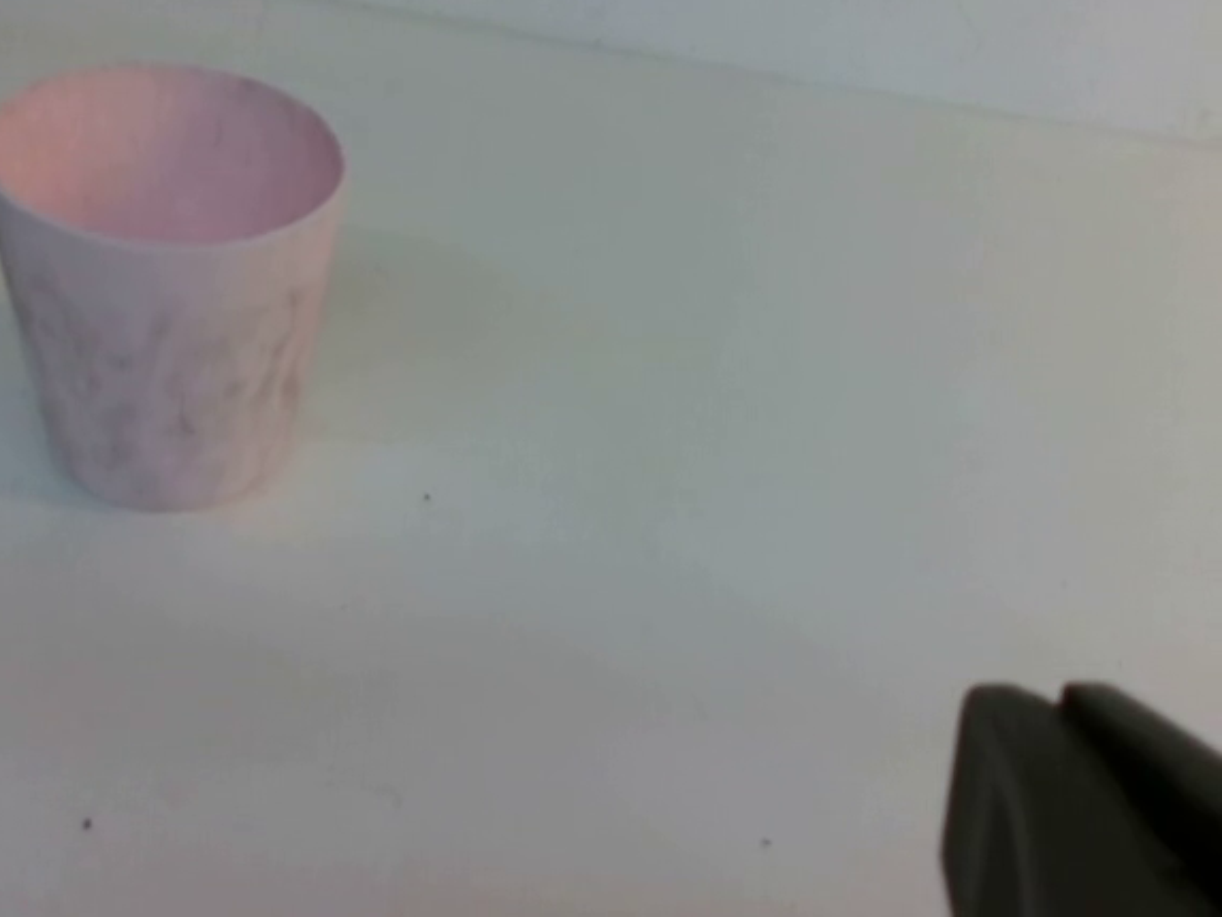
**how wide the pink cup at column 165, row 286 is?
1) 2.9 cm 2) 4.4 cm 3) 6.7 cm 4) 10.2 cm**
3

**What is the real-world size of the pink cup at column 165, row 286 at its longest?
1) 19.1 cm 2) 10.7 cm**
2

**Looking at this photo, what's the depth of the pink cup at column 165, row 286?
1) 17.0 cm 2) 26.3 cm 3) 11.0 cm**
2

